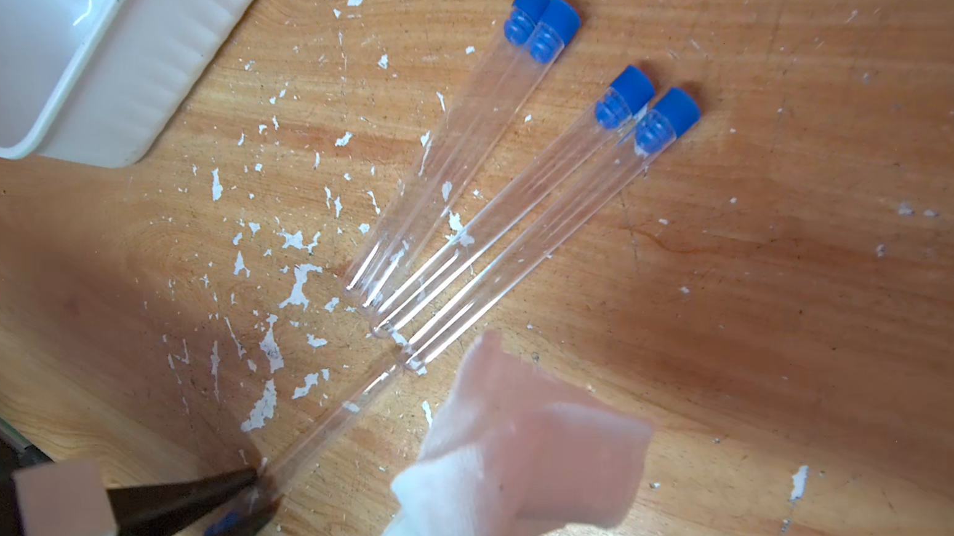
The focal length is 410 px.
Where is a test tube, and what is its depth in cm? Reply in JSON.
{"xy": [603, 125], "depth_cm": 18.0}
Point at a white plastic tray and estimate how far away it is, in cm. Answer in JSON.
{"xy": [77, 61], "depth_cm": 22.2}
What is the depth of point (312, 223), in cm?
24.1
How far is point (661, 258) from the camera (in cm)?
17.1
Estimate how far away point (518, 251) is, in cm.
19.4
